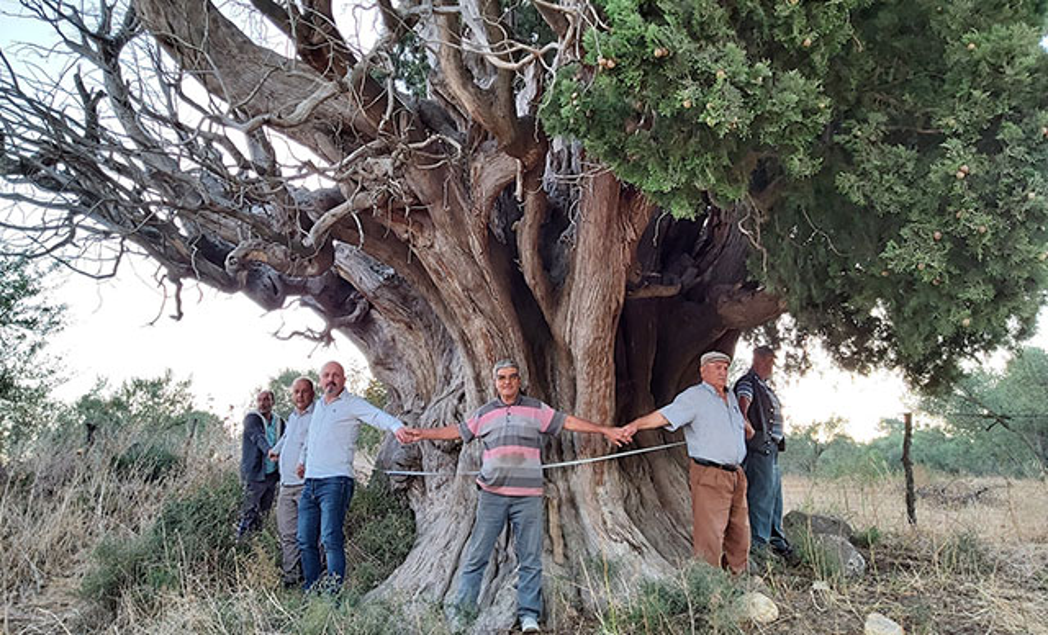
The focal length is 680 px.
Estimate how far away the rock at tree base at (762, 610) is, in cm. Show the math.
Edges: (739, 608), (778, 608)
Real size: about 24.4 cm
Size in pixels = 778 - 739 = 39 px
Depth = focal length * real size / size in pixels = 680 * 24.4 / 39 = 425.4 cm
